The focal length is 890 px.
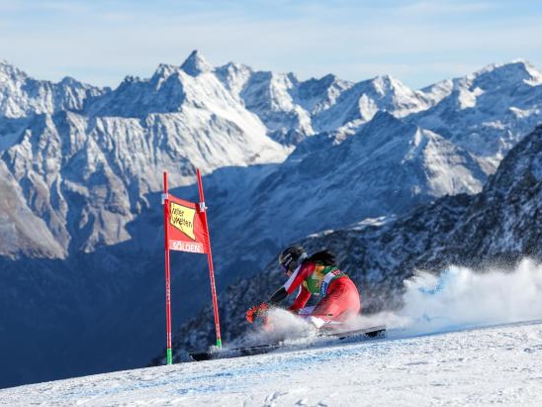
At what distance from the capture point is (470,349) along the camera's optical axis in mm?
15130

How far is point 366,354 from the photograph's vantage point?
635 inches

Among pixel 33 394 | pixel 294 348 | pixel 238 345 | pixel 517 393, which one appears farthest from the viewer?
pixel 238 345

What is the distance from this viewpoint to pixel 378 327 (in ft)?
66.4

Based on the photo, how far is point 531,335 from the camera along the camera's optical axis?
15.9 meters

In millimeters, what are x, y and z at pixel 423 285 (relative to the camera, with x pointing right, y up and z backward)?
(4043, -2173, -23414)

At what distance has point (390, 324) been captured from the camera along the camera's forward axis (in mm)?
21815

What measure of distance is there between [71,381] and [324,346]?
547 centimetres

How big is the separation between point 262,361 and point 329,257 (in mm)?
5101

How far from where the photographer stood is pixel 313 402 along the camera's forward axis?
11.9m

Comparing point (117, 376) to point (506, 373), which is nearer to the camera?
point (506, 373)

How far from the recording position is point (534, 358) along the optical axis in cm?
1364

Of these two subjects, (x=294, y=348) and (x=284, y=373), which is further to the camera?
(x=294, y=348)

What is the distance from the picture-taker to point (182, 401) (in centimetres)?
1315

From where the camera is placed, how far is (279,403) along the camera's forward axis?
477 inches

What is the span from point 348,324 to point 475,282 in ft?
12.2

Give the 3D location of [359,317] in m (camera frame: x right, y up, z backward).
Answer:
(2.21, -2.84, -22.09)

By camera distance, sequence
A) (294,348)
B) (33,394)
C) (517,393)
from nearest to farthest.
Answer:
1. (517,393)
2. (33,394)
3. (294,348)

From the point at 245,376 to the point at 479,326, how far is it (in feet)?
20.9

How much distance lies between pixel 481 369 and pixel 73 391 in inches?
288

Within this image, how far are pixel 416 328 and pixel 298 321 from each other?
2.78 meters

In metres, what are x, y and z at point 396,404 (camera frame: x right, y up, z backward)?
(1.61, -2.58, -11.39)

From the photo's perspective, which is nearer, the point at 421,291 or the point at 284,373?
the point at 284,373
